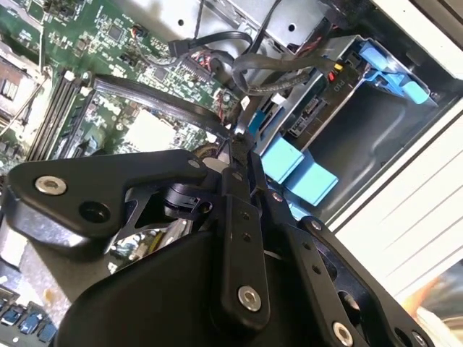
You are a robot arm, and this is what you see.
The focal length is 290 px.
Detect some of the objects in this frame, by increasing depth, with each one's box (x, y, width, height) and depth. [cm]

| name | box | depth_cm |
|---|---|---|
| black cable bundle | [232, 53, 104, 42] | 16.2 |
| blue plastic latch | [360, 42, 69, 63] | 16.9 |
| blue plastic latch | [262, 134, 42, 50] | 19.1 |
| blue plastic latch | [284, 150, 55, 56] | 19.6 |
| black cable bundle | [243, 0, 38, 55] | 21.8 |
| black cable bundle | [168, 31, 84, 26] | 27.0 |
| green circuit board | [0, 0, 237, 147] | 29.4 |
| white ribbed panel | [337, 117, 126, 181] | 38.6 |

